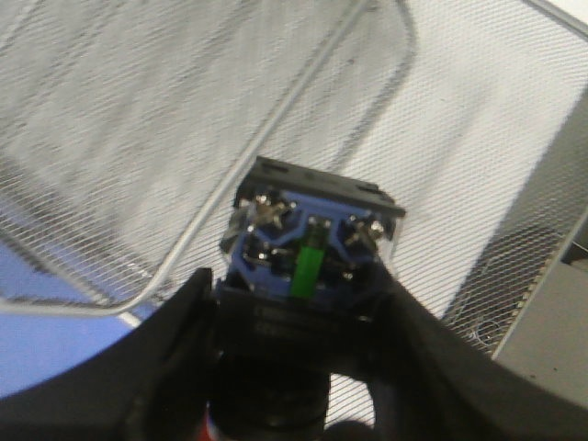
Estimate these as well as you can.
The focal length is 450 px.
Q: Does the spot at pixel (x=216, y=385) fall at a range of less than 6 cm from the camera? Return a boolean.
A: False
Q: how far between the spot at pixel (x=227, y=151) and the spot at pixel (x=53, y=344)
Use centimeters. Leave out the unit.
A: 20.7
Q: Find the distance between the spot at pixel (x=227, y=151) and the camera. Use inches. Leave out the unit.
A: 14.6
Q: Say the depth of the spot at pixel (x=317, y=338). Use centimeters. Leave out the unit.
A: 10.6
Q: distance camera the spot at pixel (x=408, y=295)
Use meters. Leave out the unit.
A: 0.105
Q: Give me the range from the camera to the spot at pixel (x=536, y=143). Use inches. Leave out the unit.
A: 14.2
